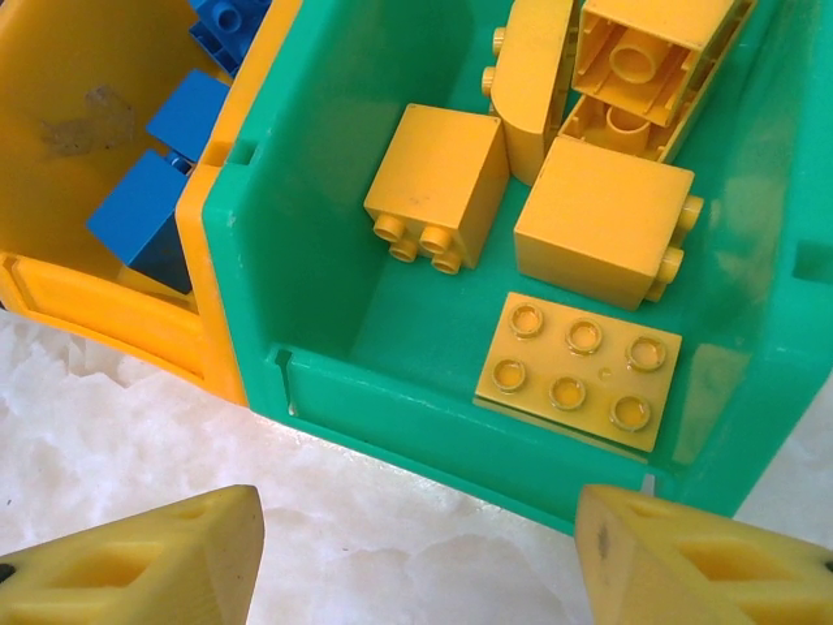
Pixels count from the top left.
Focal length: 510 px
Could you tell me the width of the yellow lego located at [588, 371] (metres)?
0.031 metres
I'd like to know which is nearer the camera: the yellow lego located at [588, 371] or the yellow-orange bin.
The yellow lego
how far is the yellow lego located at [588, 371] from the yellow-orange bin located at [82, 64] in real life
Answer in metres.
0.208 metres
